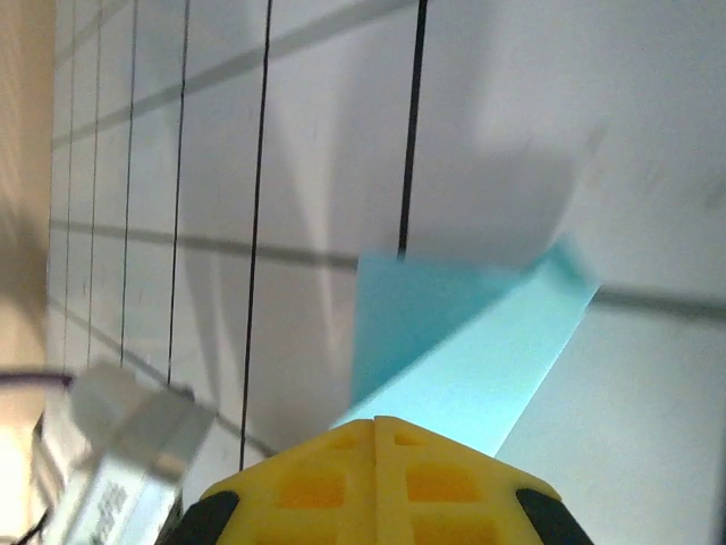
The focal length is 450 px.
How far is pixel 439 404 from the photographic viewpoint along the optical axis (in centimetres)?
13.7

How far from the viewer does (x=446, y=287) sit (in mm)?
149

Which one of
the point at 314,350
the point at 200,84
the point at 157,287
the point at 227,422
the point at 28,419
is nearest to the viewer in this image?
the point at 314,350

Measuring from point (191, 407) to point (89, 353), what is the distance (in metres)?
0.37

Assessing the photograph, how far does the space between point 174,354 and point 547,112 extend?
0.27m

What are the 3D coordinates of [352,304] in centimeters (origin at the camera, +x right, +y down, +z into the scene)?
(-0.4, 1.1, 18.2)

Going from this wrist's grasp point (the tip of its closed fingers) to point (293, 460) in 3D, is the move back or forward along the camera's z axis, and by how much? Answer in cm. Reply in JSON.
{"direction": "back", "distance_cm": 2.0}

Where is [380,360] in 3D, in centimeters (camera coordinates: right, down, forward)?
(0.7, 3.2, 17.0)

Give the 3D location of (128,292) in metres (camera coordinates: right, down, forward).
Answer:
(-0.193, 0.012, 0.368)

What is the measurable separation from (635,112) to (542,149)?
0.02 m

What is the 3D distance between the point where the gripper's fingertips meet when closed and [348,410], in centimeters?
9.3

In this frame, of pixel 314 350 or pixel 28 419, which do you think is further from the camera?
pixel 28 419

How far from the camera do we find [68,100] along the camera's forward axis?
511 millimetres

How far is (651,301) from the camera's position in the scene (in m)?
0.11

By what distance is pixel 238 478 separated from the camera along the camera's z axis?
2.67 inches

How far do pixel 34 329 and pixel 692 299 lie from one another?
30.76 inches

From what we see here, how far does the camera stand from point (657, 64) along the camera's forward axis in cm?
10.7

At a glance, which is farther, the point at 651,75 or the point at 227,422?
the point at 227,422

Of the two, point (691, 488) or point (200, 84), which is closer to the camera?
point (691, 488)

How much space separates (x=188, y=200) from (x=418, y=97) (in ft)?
0.61

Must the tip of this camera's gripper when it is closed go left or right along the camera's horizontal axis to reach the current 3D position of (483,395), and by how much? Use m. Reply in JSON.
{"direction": "right", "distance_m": 0.033}

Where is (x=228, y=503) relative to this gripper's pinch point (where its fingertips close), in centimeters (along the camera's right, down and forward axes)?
(-2.1, -0.3, -3.1)

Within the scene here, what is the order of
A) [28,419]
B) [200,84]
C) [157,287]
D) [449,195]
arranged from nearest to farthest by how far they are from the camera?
[449,195], [200,84], [157,287], [28,419]

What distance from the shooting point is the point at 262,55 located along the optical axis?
0.23 metres

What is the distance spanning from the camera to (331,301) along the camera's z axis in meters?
0.19

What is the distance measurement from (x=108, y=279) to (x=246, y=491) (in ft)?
1.33

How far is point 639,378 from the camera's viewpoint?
0.361ft
